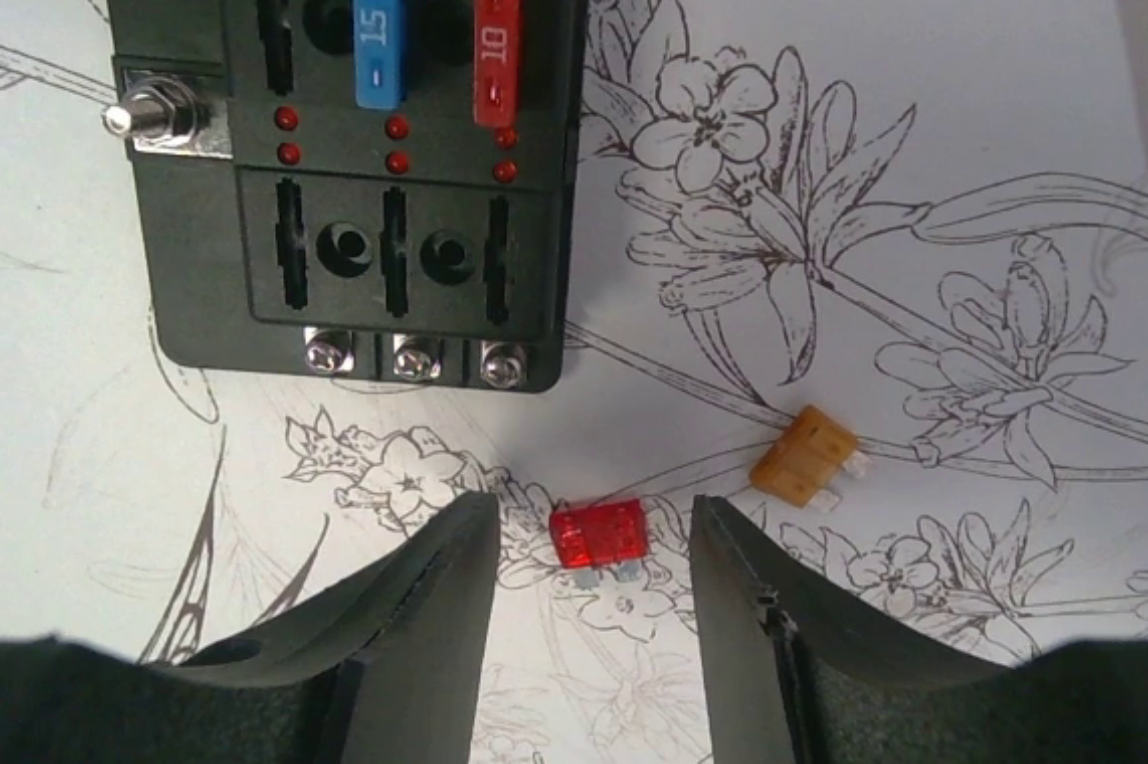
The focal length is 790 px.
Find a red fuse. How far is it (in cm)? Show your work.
Position in the image: (596, 533)
Edges: (553, 542), (645, 529)
Apparent size = √((645 - 553)² + (542 - 529)²) = 93 px
Actual size ≈ 1.8 cm
Distance from the camera = focal length × actual size / apparent size = 790 × 1.8 / 93 = 15.3 cm
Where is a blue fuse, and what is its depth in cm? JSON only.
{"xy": [383, 5], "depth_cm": 9.3}
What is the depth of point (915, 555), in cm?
16.4
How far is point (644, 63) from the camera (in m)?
0.123
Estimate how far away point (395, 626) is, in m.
0.083
